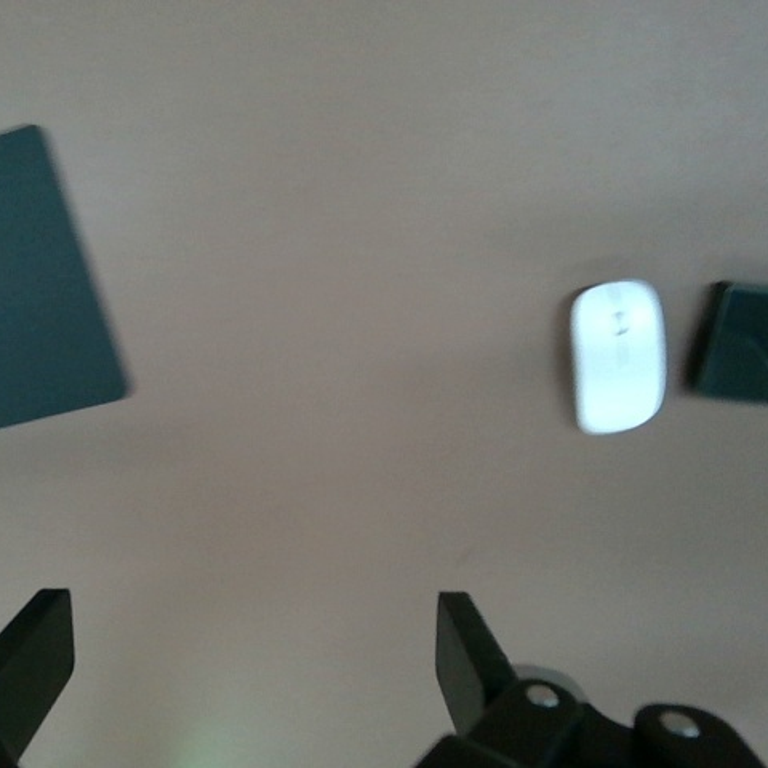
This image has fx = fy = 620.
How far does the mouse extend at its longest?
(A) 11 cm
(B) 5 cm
A
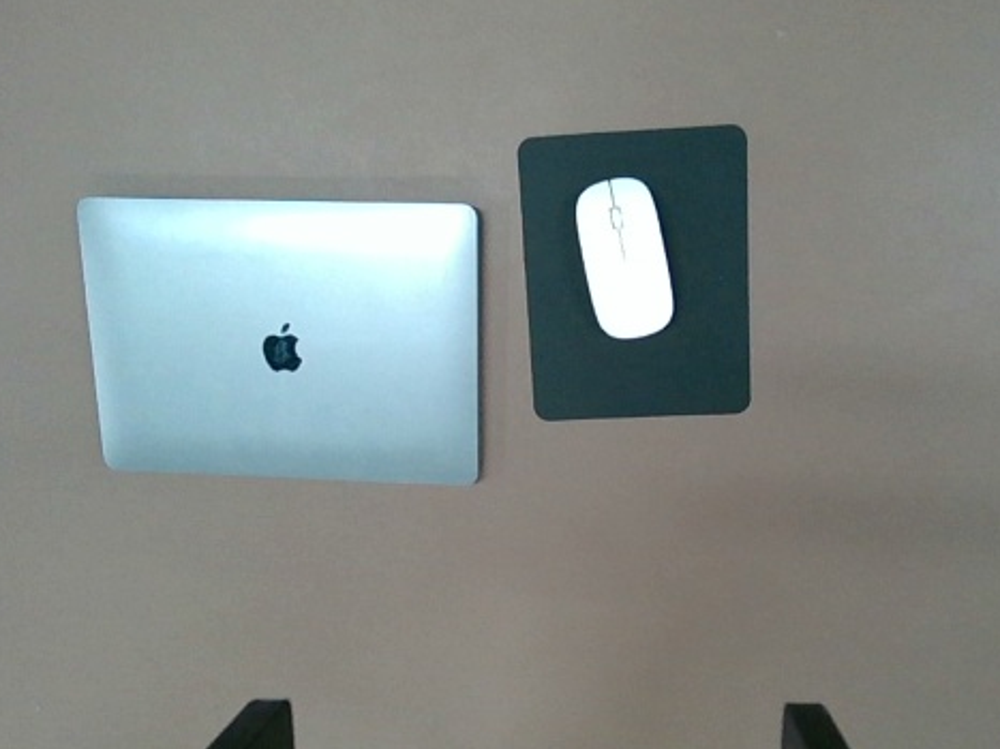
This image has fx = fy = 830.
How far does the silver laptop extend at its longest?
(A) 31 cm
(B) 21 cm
A
